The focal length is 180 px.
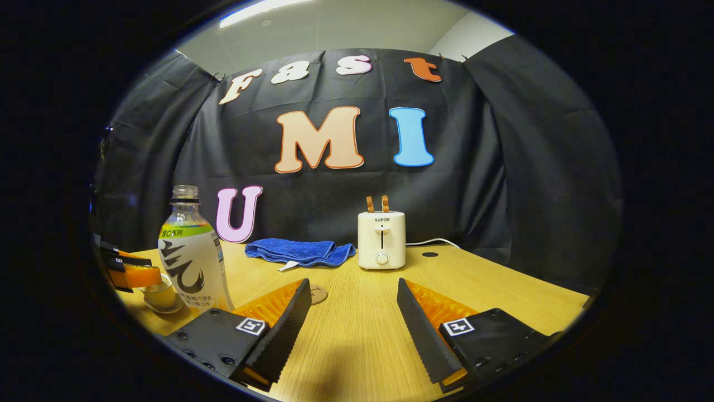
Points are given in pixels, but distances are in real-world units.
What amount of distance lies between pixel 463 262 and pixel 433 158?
2.061 feet

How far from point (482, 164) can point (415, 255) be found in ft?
2.366

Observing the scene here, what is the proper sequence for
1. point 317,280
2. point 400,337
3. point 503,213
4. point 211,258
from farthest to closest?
1. point 503,213
2. point 317,280
3. point 400,337
4. point 211,258

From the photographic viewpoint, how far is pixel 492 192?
0.799 meters

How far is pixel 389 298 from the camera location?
303mm

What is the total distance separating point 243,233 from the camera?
793 millimetres

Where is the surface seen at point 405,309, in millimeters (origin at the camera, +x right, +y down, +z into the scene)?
(38, 94, 117)

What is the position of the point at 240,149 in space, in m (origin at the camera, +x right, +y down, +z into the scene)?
(-0.692, -0.371, 0.841)

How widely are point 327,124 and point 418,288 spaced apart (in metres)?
0.919

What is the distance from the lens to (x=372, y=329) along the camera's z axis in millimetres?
206

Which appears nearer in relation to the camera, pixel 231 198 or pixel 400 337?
pixel 400 337

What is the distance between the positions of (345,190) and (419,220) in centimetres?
38.9

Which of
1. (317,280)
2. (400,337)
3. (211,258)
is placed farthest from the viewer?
(317,280)

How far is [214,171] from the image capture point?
83.6 centimetres

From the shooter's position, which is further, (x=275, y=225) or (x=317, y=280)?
(x=275, y=225)

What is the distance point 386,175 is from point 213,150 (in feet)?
3.674

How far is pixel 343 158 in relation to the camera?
85.0 cm

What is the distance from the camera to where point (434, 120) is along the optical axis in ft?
2.861

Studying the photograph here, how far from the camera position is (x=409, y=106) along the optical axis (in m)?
0.864

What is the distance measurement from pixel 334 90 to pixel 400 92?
39.8 centimetres

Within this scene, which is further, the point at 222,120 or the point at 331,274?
the point at 222,120

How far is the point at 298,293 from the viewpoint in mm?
114

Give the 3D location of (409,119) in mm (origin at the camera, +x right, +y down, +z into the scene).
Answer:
(284, -533, 857)
